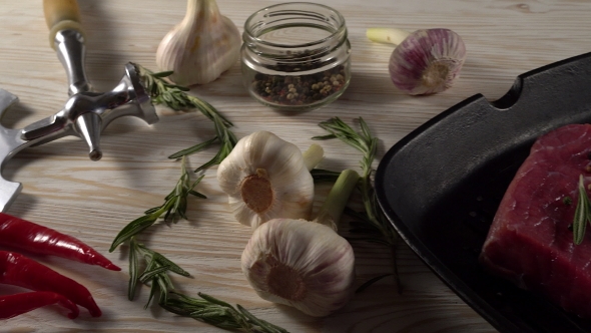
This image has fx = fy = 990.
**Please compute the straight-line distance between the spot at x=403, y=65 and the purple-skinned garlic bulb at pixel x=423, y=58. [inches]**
Approx. 0.5 inches

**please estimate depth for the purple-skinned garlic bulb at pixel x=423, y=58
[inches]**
Approx. 24.8 inches

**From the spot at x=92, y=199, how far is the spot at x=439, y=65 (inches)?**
Approx. 9.2 inches

